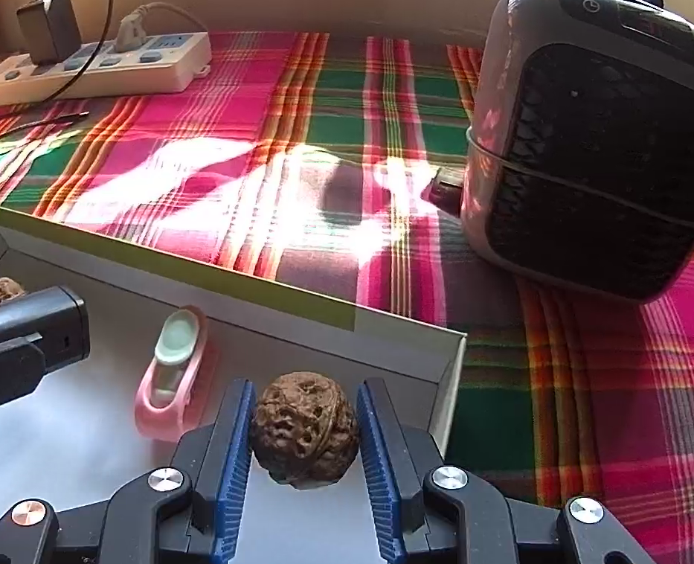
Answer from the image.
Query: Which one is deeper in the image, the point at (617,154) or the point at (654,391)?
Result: point at (654,391)
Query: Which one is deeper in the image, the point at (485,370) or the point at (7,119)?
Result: point at (7,119)
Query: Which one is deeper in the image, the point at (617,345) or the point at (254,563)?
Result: point at (617,345)
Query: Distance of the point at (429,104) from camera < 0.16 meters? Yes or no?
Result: no
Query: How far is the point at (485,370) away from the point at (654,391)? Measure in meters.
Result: 0.088
